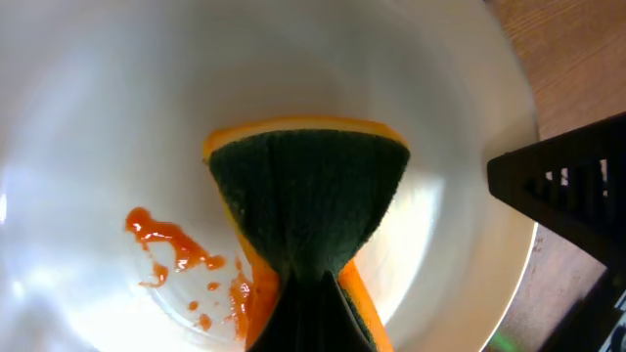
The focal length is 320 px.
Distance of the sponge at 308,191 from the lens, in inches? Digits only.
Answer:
3.4
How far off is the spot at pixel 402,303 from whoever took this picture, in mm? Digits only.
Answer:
138
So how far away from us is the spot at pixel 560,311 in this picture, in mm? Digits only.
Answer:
296
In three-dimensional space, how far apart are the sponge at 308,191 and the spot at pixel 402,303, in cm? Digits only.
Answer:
8.4
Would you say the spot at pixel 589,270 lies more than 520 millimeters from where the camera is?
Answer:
No.
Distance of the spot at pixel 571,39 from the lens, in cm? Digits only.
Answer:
24.8
